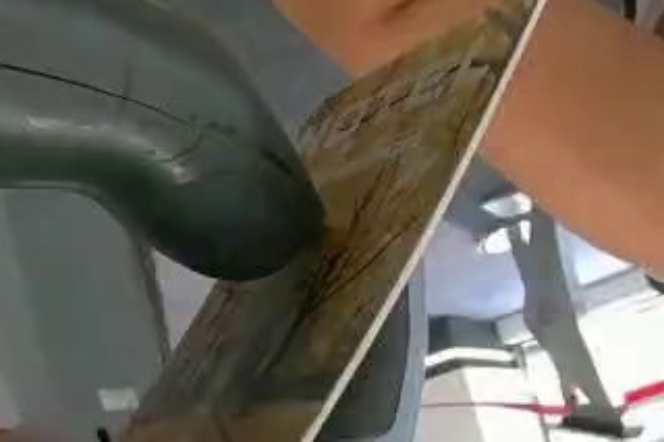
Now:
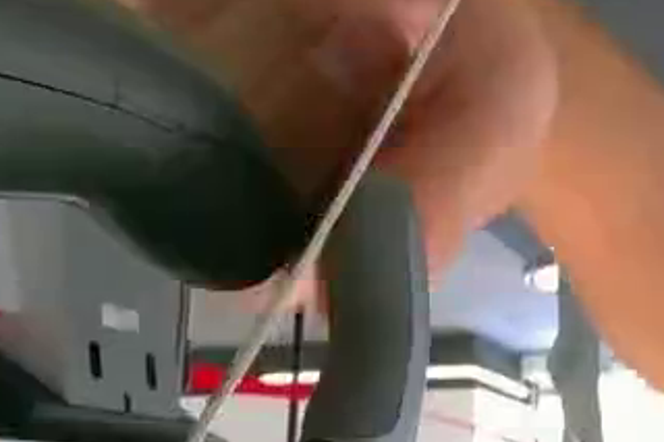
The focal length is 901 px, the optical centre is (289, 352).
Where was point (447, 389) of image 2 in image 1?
[436, 375]
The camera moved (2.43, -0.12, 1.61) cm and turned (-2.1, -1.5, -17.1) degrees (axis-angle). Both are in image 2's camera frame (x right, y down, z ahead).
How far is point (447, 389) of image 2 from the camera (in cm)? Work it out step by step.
In image 1: (436, 375)
Lens distortion: small
With the camera's turn undone = (436, 375) rotated by (2.1, 1.5, 17.1) degrees = (451, 388)
Shift in x = 451 - 447 = 4 px, too small to triangulate
Depth by eye: about 556.3 cm
